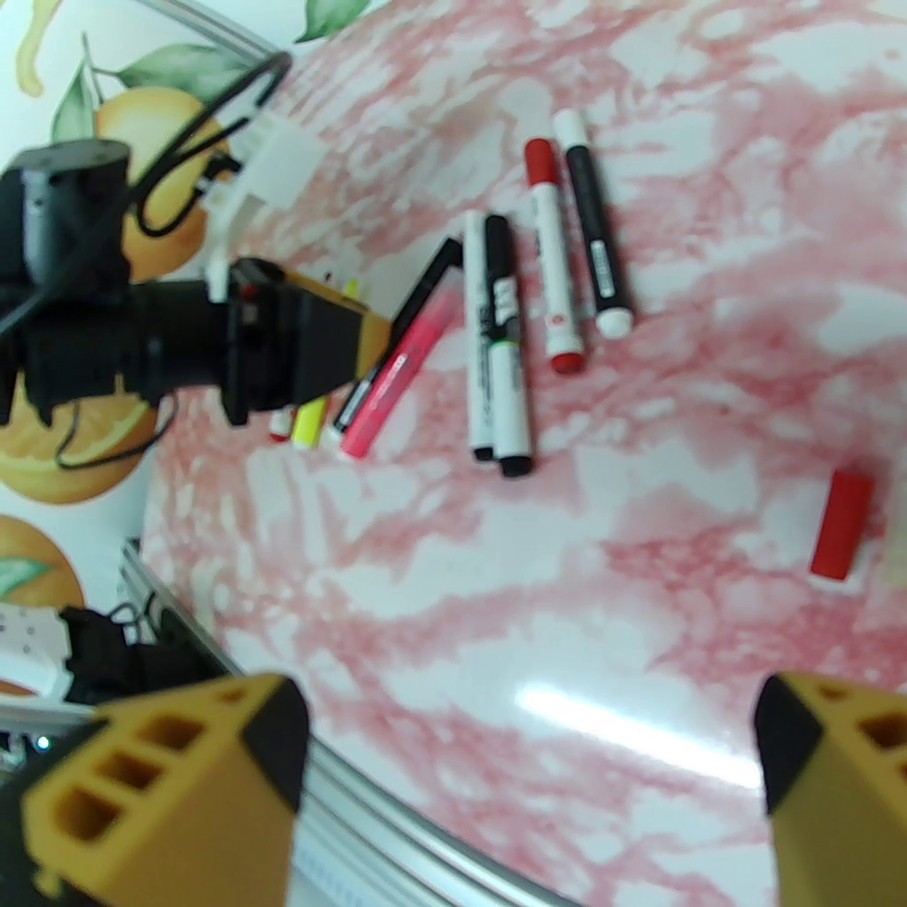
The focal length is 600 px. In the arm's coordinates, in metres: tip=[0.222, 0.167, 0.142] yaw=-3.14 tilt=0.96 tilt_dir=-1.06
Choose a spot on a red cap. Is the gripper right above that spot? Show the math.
Red cap: at (541, 162)
Where the gripper would land: (753, 651)
Error right in the picture ≈ -0.077 m
Error up in the picture ≈ 0.249 m
Picture right, in the arm's axes = (cos(yaw), sin(yaw)) = (cos(-3.14), sin(-3.14)) = (-1.000, -0.002)
Picture up, in the arm's axes = (-sin(yaw), cos(yaw)) = (0.002, -1.000)
Move = error right · picture right + error up · picture up = -0.077 · (-1.000, -0.002) + 0.249 · (0.002, -1.000) = (0.077, -0.249) m
New position = tip + move = (0.222, 0.167) + (0.077, -0.249) = (0.299, -0.082) m
Length of the move = √(0.077² + (-0.249)²) = 0.261 m
Lined up (within 0.02 m)? 0.261 ≥ 0.02, so no
